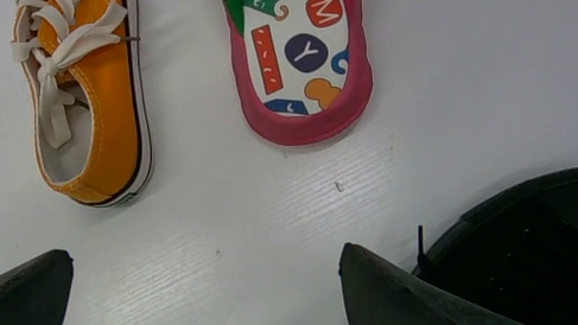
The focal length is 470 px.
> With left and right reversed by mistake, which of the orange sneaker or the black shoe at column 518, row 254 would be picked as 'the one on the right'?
the orange sneaker
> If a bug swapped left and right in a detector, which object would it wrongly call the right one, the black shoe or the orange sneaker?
the orange sneaker
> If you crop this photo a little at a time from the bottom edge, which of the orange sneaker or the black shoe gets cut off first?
the black shoe
